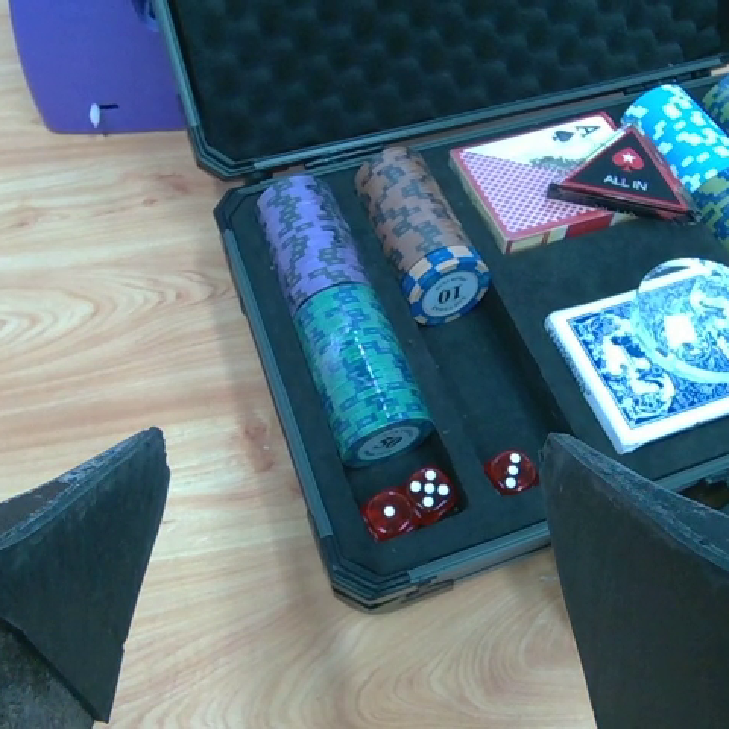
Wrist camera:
(1) Report the distance the case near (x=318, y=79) lies ahead of the fingertips along the gripper's heading.
Solution: 0.257 meters from the fingertips.
(2) What lateral correction lines the TCP up with the case?
Solution: 0.021 meters to the left, roughly.
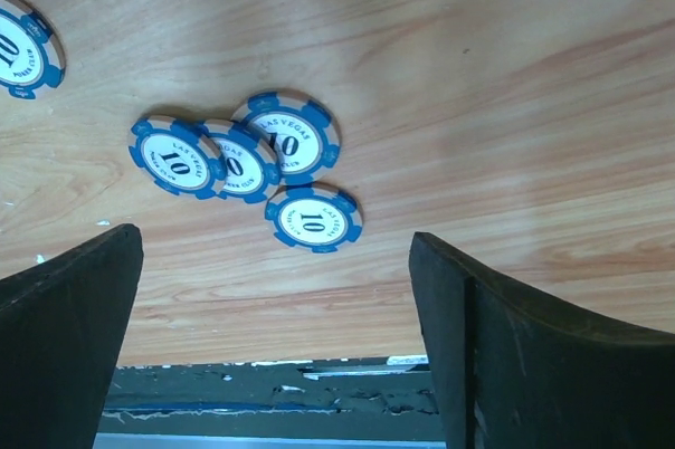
(3) Report the distance the blue-and-white striped poker chip near (x=2, y=38) lies ahead of the fingertips along the gripper's heading.
Solution: 0.053 meters from the fingertips.
(4) What lateral correction lines the TCP up with the blue-and-white striped poker chip near (x=2, y=38)?
Solution: 0.090 meters to the left, roughly.
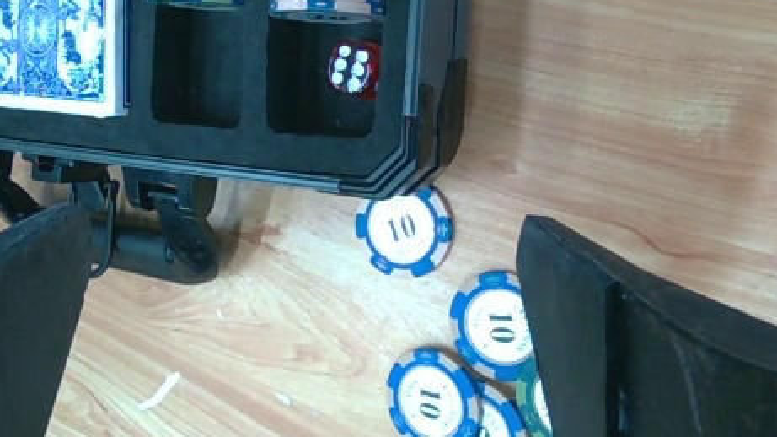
(5) Report the distance the dice near (x=354, y=64) lies ahead of the fingertips along the gripper's heading.
Solution: 0.089 meters from the fingertips.
(6) What lateral correction lines the TCP up with the dice near (x=354, y=64)?
Solution: 0.014 meters to the right, roughly.
